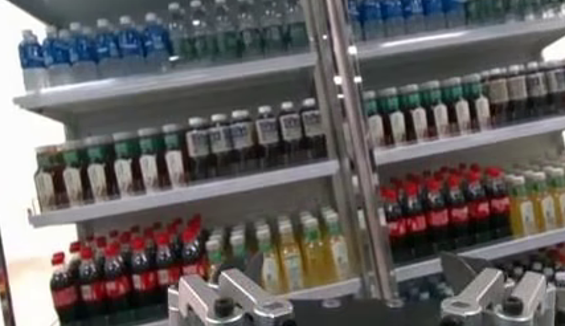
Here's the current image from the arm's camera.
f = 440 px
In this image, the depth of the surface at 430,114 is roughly 1.4 m.
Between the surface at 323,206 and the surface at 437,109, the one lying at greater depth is the surface at 323,206.
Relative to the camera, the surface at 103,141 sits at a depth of 1.3 m.
